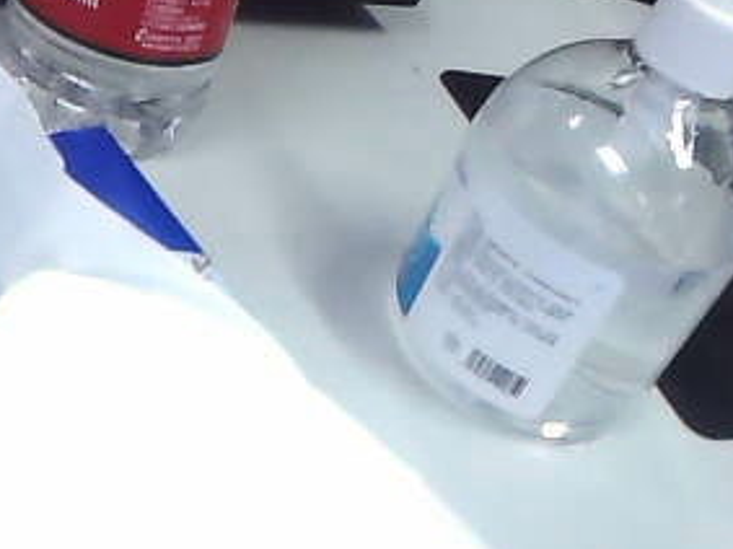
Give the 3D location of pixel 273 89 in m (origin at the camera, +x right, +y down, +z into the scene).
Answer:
(-0.035, -0.069, 0.439)

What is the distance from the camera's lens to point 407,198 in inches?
16.36

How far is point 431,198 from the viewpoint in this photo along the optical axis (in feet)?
1.381

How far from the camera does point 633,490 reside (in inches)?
13.29

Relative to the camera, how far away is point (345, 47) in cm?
48.8

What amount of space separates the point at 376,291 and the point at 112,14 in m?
0.112

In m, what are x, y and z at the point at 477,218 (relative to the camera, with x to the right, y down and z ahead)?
(0.029, -0.015, 0.309)

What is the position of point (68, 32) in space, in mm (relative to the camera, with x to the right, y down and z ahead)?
(-85, -70, 343)

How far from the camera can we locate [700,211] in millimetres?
293

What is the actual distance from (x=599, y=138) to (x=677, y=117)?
21mm

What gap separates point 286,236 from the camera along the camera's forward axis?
1.217ft

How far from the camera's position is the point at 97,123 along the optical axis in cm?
35.8

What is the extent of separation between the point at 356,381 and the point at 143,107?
0.350ft

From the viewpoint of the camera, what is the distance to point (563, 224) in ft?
0.970

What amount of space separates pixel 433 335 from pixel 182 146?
0.384ft

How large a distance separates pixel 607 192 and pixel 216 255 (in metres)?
0.121

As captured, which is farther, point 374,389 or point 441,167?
point 441,167

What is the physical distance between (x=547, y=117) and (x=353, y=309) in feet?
0.305

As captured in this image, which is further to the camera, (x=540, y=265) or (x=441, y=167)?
(x=441, y=167)

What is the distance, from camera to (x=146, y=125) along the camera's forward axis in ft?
1.198
